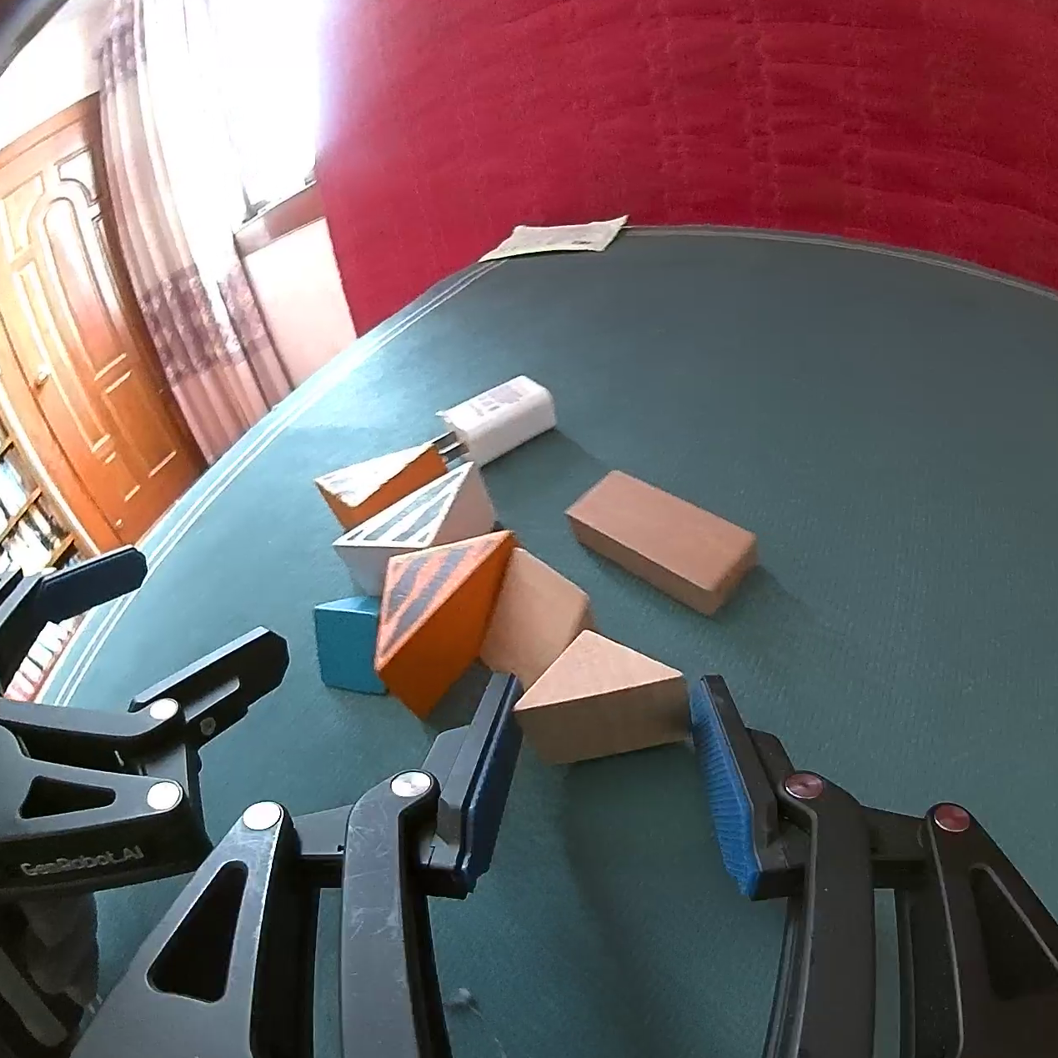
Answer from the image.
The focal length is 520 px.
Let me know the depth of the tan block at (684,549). 155 millimetres.
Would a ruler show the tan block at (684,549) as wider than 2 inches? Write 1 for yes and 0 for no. 0
